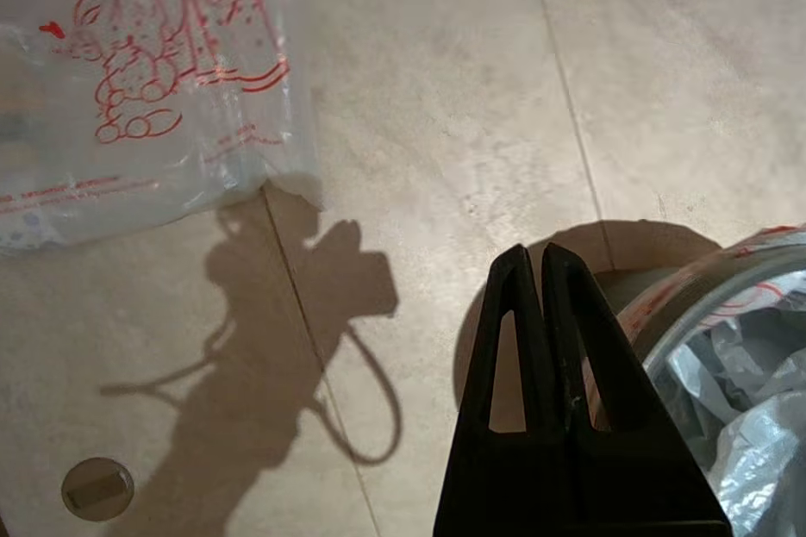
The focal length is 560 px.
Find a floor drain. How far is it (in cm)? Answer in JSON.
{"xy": [96, 486], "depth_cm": 50.4}
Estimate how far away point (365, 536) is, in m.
0.55
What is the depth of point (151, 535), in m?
0.52
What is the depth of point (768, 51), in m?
0.58
